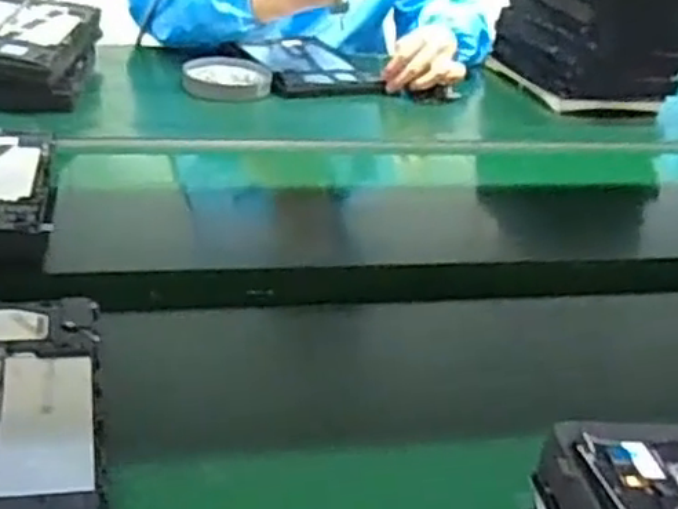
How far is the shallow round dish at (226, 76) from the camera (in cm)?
114.2
